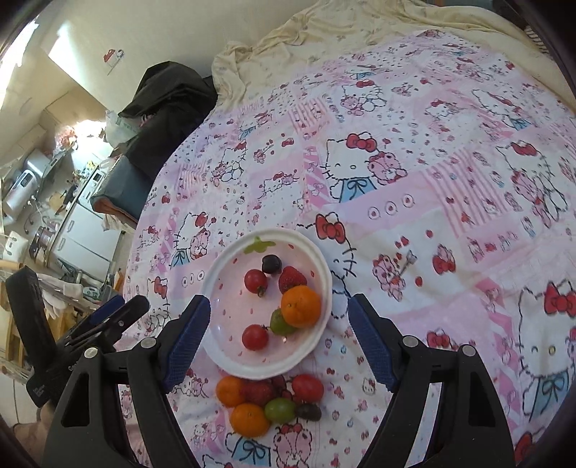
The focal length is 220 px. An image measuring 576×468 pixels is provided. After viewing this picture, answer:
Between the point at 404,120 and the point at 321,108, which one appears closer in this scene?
the point at 404,120

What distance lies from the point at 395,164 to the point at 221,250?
0.951 feet

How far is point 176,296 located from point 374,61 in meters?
0.752

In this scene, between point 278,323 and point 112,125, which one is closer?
point 278,323

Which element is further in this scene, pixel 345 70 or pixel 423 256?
pixel 345 70

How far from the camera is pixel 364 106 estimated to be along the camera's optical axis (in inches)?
13.51

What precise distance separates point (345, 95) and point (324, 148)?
173 millimetres

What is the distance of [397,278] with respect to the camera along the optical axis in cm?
20.4

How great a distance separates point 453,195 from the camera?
18.9 centimetres

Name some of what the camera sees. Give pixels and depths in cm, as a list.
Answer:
- strawberry [292, 278]: 25.1 cm
- green grape [278, 323]: 23.7 cm
- white strawberry-print plate [320, 266]: 24.9 cm
- dark grape [309, 412]: 16.7 cm
- tomato [307, 388]: 18.4 cm

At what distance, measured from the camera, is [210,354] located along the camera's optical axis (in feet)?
0.835

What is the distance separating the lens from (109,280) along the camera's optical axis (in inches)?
73.42

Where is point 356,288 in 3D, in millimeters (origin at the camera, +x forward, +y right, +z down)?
(230, 85, 54)

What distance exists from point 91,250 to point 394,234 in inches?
111.02

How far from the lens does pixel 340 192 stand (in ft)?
0.939

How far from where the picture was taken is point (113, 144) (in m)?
0.893

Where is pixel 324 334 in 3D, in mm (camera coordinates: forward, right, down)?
(221, 50, 103)

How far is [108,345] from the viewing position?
0.379 feet
